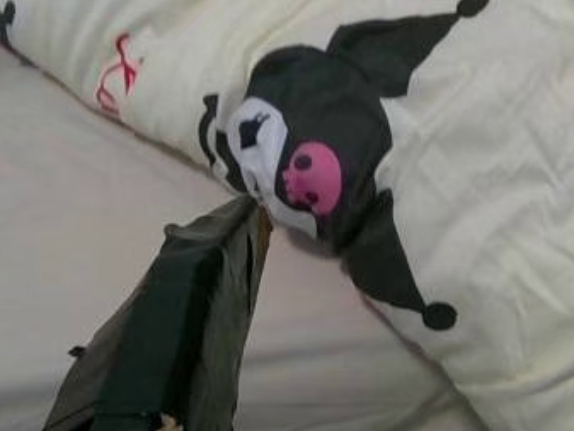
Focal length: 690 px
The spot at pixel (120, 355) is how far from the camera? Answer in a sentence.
The spot at pixel (120, 355) appears at a camera distance of 7.3 cm.
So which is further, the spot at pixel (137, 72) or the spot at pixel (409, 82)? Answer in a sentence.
Of the two, the spot at pixel (137, 72) and the spot at pixel (409, 82), the farther is the spot at pixel (137, 72).
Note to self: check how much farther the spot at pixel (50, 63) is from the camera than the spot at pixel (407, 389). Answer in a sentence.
Along the depth axis, the spot at pixel (50, 63) lies beyond the spot at pixel (407, 389) by 9.0 cm.
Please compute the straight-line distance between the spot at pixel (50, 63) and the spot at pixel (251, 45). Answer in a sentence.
Measured in 3D, the distance from the spot at pixel (50, 63) to the spot at pixel (251, 45) is 18.4 cm.
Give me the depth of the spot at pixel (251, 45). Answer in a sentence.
The camera sees the spot at pixel (251, 45) at a depth of 41.6 cm.
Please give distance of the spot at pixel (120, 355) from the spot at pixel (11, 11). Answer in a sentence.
The spot at pixel (120, 355) and the spot at pixel (11, 11) sit about 50.6 cm from each other.
